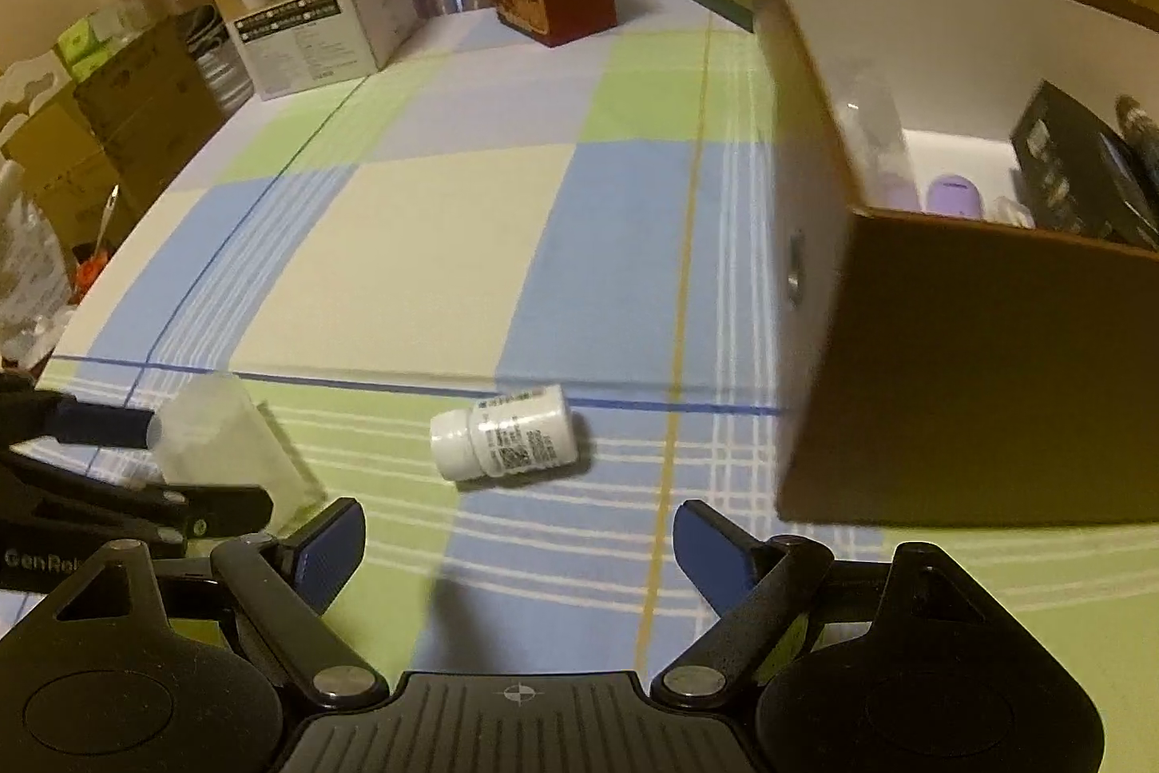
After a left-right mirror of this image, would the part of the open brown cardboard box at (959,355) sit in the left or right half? left
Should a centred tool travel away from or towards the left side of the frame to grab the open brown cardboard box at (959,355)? away from
